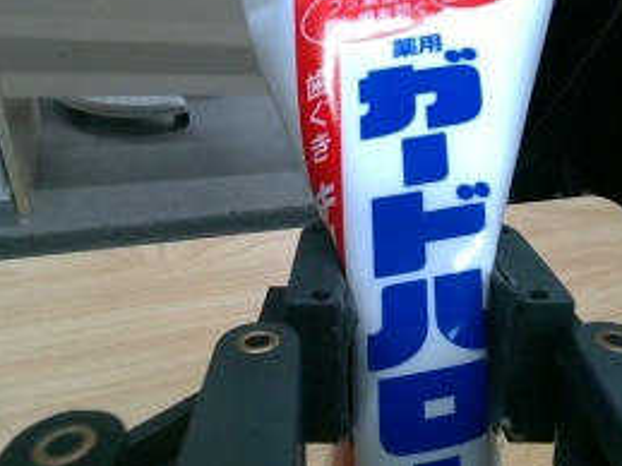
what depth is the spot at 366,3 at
It's about 7.4 cm away.
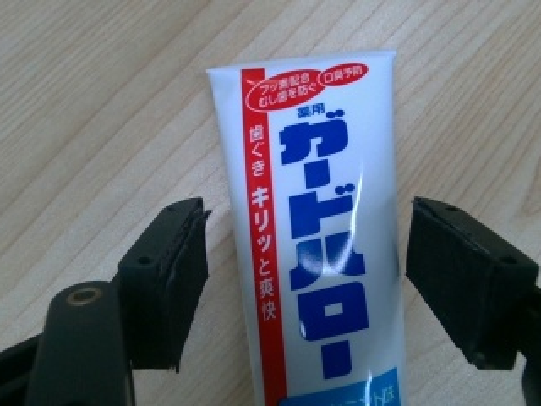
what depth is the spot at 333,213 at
It's about 10.0 cm away.
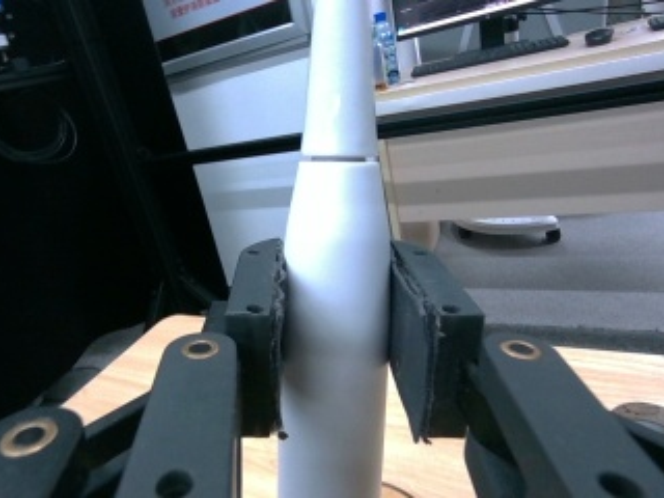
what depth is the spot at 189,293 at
It's about 157.8 cm away.
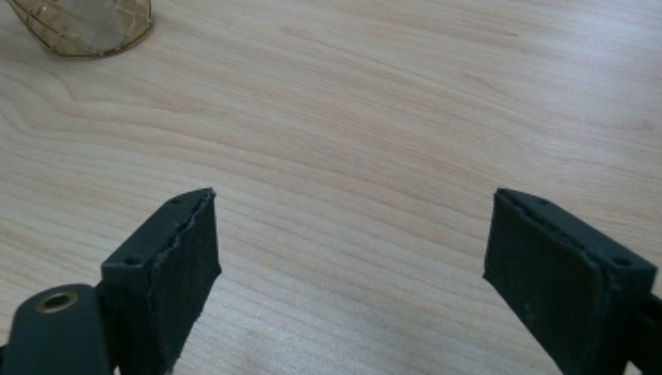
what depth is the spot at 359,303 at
It's about 14.0 cm away.
